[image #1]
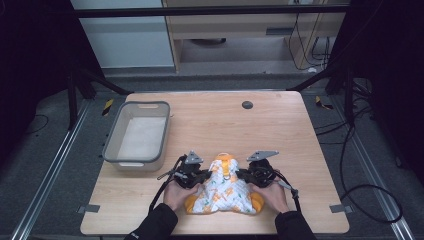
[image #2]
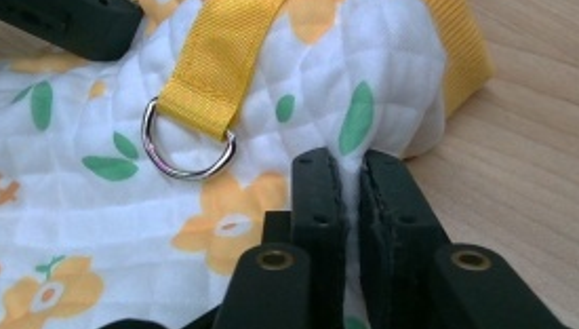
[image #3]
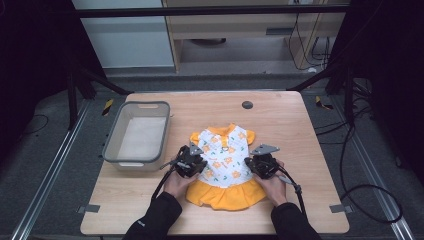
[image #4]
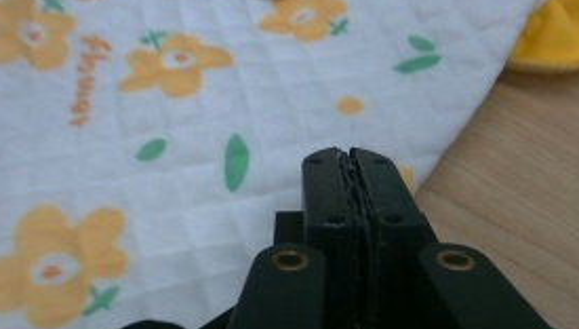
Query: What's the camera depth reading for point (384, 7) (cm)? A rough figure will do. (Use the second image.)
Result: That's 10 cm.
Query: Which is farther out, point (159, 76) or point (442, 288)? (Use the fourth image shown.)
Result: point (159, 76)
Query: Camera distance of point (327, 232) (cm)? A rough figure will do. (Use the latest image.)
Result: Close to 8 cm.
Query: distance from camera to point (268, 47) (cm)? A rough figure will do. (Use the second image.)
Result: I'd say 11 cm.
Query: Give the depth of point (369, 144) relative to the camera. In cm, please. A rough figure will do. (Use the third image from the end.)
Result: It's about 9 cm away.
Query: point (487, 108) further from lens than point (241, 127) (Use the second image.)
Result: Yes.
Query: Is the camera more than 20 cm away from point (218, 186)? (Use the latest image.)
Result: No.
